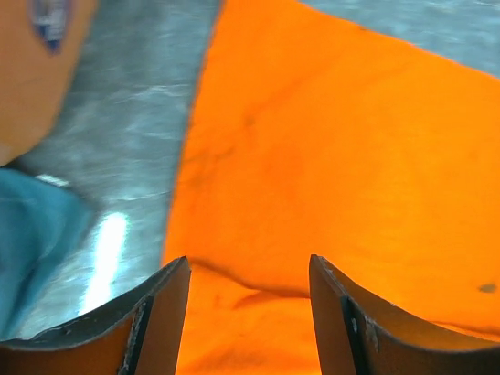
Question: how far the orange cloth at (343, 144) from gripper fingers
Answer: The orange cloth at (343, 144) lies roughly 6.7 in from the fingertips.

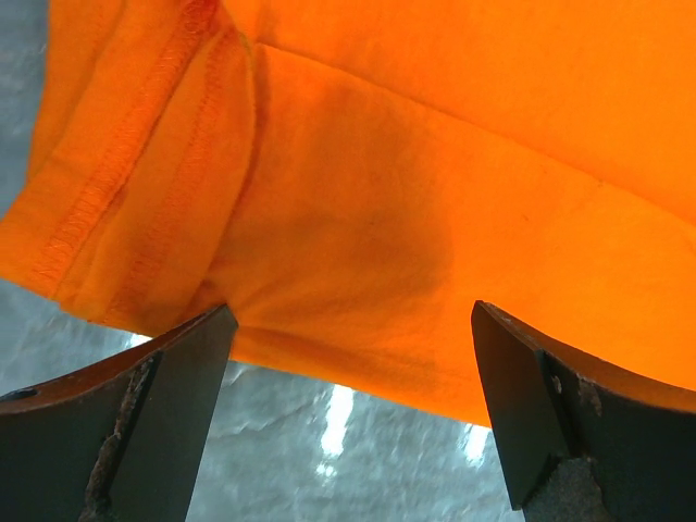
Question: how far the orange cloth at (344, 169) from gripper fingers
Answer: The orange cloth at (344, 169) lies roughly 2.0 in from the fingertips.

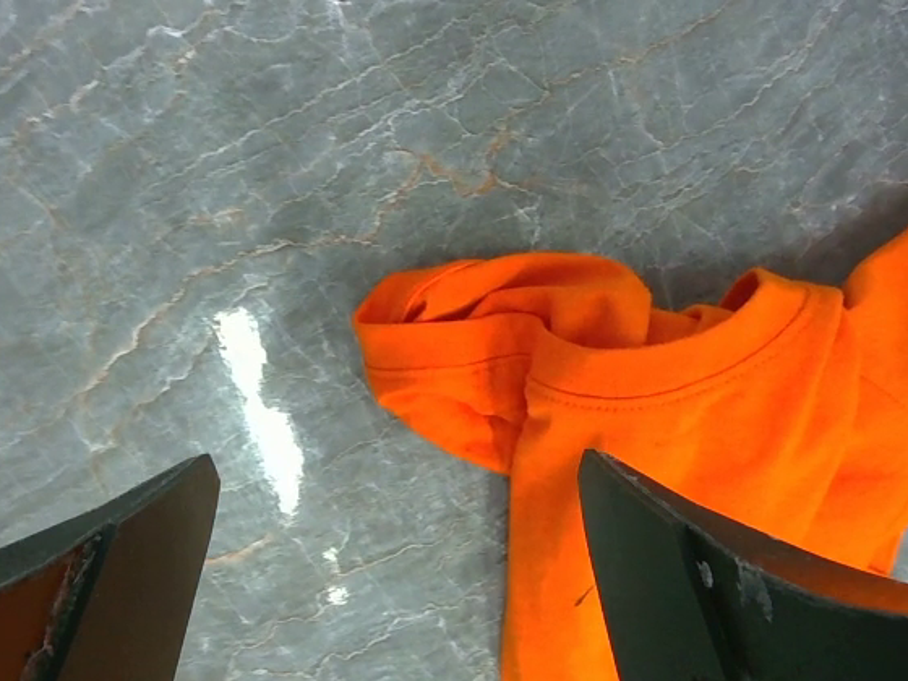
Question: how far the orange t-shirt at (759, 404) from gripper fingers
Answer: The orange t-shirt at (759, 404) lies roughly 5.0 in from the fingertips.

